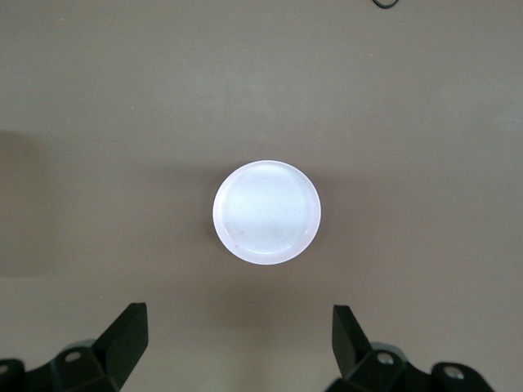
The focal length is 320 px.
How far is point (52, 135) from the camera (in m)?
0.520
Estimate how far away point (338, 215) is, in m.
0.562
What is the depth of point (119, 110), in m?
0.517
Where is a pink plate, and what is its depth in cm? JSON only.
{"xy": [266, 211], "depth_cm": 55.4}
